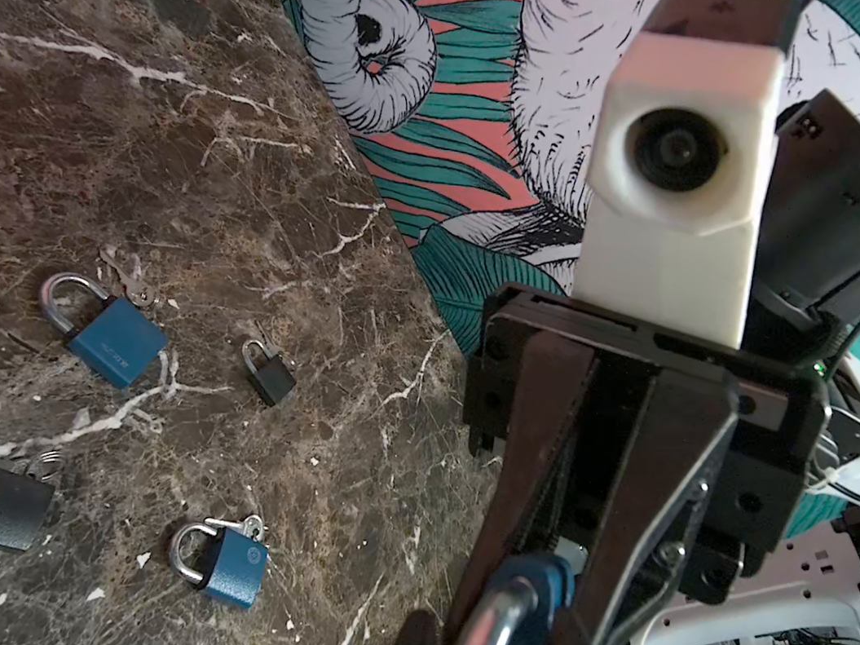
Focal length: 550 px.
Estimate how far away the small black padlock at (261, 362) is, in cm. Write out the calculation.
True size: about 5.3 cm
Endpoints: (246, 341), (285, 396)
Size in pixels = sqrt((285 - 246)^2 + (396 - 341)^2) = 67 px
Distance = focal length * true size / size in pixels = 550 * 5.3 / 67 = 43.5 cm
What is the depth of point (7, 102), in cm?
35.0
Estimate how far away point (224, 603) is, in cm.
34.8
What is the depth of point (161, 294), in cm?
39.2
